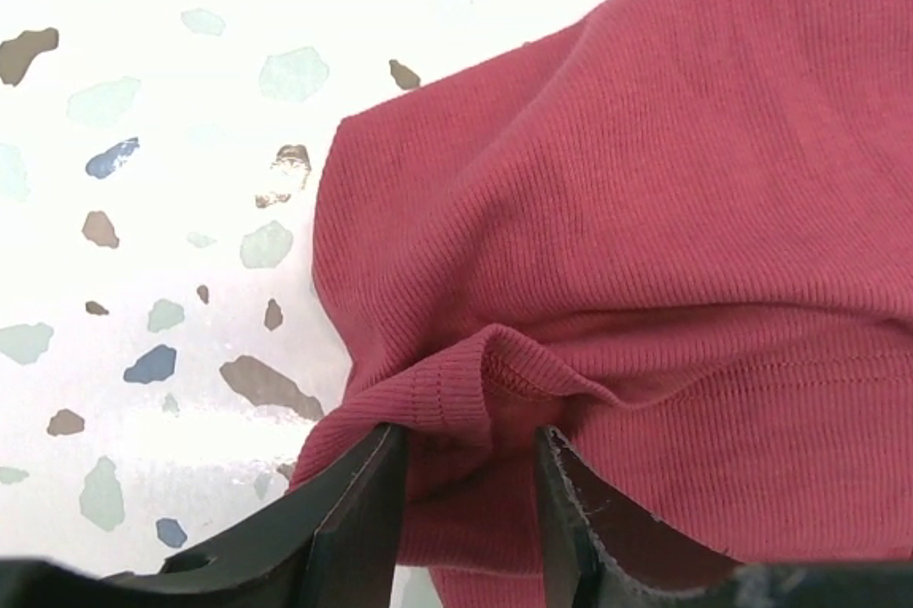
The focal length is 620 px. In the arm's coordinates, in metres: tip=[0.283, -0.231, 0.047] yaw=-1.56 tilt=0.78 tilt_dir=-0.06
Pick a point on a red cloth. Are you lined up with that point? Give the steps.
Red cloth: at (688, 234)
Where the gripper would land if lowered vertically: (468, 440)
Gap right in the picture ≈ 0.053 m
Gap up in the picture ≈ 0.049 m
Picture right, in the arm's axes = (cos(yaw), sin(yaw)) = (cos(-1.56), sin(-1.56)) = (0.011, -1.000)
Picture up, in the arm's axes = (-sin(yaw), cos(yaw)) = (1.000, 0.011)
Move = gap right × picture right + gap up × picture up = 0.053 × (0.011, -1.000) + 0.049 × (1.000, 0.011) = (0.050, -0.052) m
New position = tip + move = (0.283, -0.231) + (0.050, -0.052) = (0.333, -0.283) m
Distance to move = √(0.050² + (-0.052)²) = 0.072 m
Lined up (within 0.02 m)? 0.072 ≥ 0.02, so no
